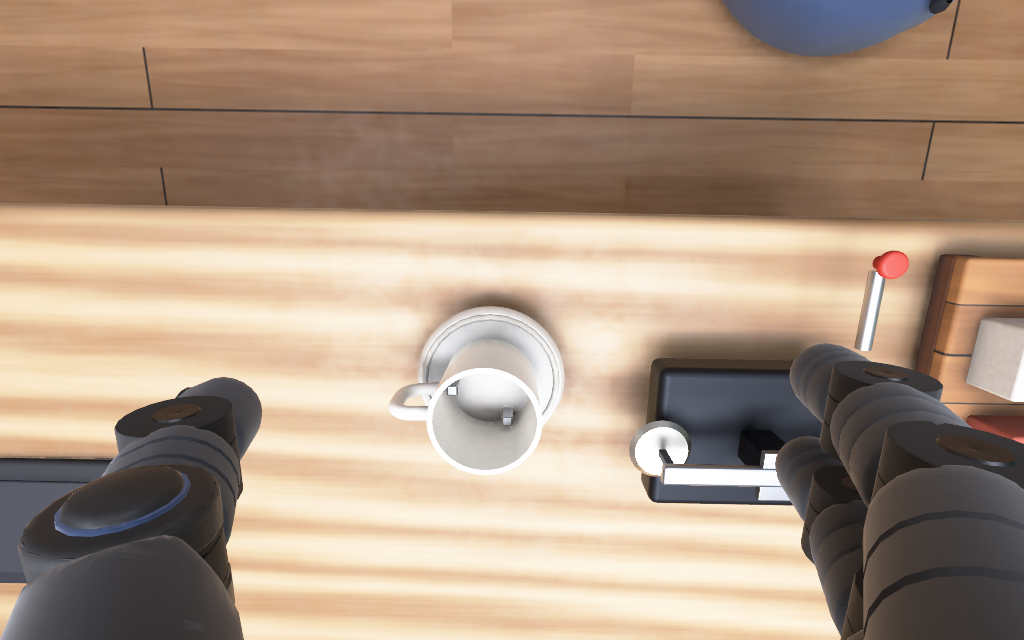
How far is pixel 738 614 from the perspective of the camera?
54.7 centimetres

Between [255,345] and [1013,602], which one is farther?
[255,345]

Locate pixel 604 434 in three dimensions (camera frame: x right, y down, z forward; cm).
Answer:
(9.4, 11.6, 49.6)

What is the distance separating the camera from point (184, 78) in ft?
3.656

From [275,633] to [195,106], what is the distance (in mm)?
1119

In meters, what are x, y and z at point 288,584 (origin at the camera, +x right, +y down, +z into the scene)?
(-0.247, 0.293, 0.543)

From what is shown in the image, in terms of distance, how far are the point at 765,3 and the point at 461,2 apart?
2.029ft

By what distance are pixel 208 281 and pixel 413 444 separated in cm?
25.0

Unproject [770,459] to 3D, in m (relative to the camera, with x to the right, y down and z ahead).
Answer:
(0.194, 0.105, 0.368)

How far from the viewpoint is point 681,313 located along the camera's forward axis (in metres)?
0.466

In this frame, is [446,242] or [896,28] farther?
[896,28]

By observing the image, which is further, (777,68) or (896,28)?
(777,68)

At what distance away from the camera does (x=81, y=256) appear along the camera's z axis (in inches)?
18.05

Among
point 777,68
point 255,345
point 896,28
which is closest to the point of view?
point 255,345

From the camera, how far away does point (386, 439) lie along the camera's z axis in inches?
19.68

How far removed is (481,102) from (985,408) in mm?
1019

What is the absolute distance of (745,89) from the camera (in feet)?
3.635

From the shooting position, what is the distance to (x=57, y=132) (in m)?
1.145

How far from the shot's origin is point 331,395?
0.489 meters

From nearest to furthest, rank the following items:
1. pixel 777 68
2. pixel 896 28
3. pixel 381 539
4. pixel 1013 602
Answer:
pixel 1013 602 → pixel 381 539 → pixel 896 28 → pixel 777 68

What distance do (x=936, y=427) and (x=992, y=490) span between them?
0.079 ft

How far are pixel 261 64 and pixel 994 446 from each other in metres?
1.350

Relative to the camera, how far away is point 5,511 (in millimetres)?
506
